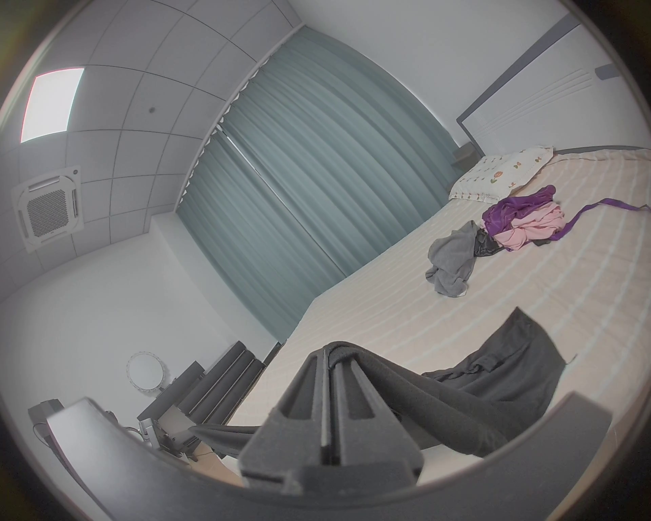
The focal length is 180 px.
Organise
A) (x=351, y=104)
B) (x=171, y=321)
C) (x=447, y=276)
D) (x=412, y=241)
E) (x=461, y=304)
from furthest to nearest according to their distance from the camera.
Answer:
(x=171, y=321), (x=351, y=104), (x=412, y=241), (x=447, y=276), (x=461, y=304)

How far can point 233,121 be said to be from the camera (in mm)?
1654

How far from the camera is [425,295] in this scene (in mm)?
560

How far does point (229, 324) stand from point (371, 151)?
2.750 m

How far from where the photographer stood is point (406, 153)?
53.31 inches

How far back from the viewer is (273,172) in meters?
1.751

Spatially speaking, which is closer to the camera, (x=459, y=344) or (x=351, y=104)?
(x=459, y=344)

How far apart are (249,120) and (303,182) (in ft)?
3.502

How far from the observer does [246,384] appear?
1875 millimetres

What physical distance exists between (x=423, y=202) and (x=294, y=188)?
4.235 feet

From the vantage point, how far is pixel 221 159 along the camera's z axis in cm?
186.5

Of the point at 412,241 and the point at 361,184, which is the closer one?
the point at 412,241

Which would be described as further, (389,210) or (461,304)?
(389,210)

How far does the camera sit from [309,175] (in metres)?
1.667

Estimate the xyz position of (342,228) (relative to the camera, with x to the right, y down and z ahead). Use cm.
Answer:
(18.0, -33.1, 175.8)

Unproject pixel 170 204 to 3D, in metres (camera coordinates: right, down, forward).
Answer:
(-2.527, -0.921, 2.207)

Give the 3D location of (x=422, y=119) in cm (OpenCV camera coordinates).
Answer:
(89.0, -128.2, 119.9)

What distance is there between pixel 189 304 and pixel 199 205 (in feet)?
4.884

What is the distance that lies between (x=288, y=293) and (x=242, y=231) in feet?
3.300

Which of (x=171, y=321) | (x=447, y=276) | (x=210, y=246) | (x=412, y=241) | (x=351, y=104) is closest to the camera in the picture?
(x=447, y=276)

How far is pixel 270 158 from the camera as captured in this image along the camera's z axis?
1.707 metres

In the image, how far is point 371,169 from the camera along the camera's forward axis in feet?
4.894

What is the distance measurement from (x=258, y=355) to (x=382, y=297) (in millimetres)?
2315
